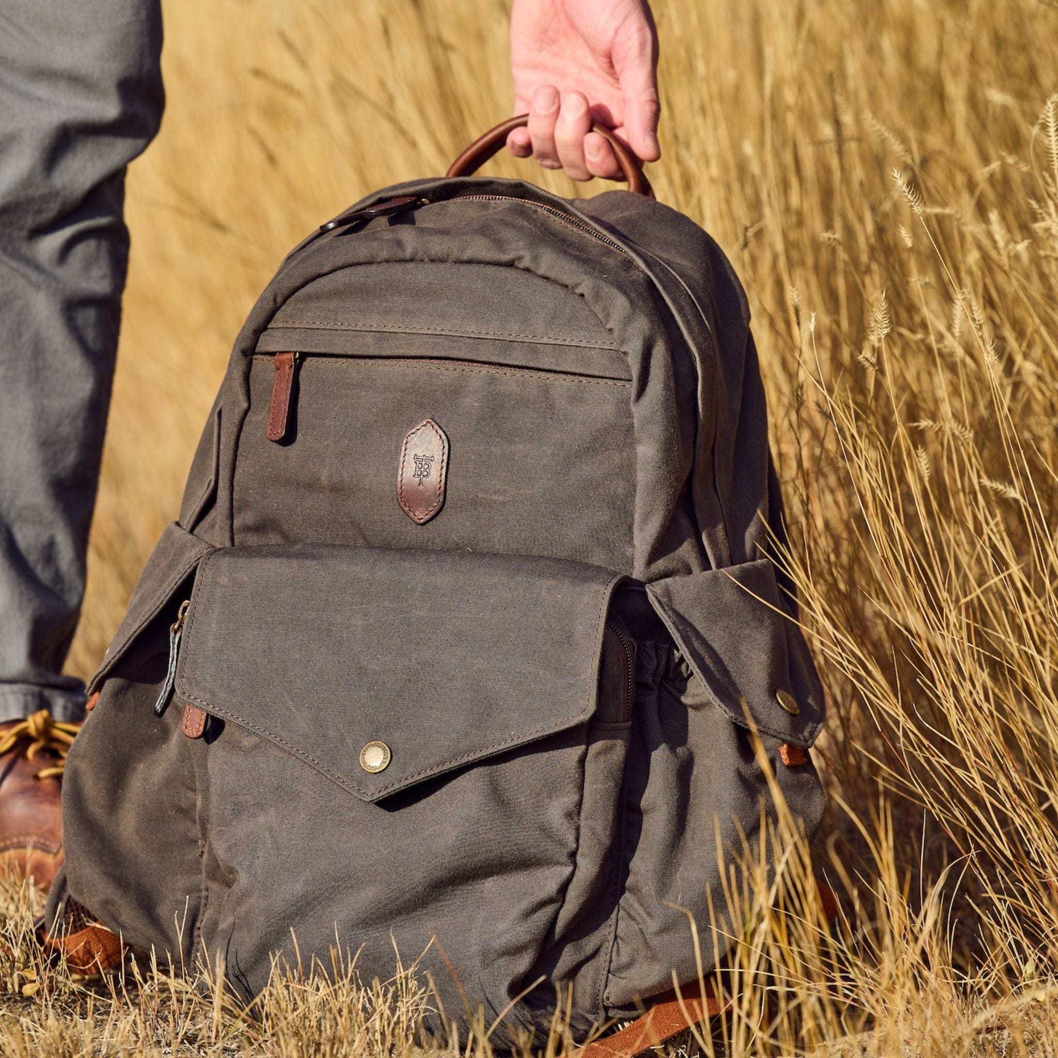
Q: Is the brown leather top handle out past 50 cm from the camera? Write 1 for yes and 0 for no.
A: 1
Q: Can you see whether the spot at pixel (20, 407) or the side pocket near (139, 778) is farther from the camera?
A: The spot at pixel (20, 407).
Q: Tell me: the spot at pixel (49, 787) or the spot at pixel (497, 731), which is nearer the camera?
A: The spot at pixel (497, 731).
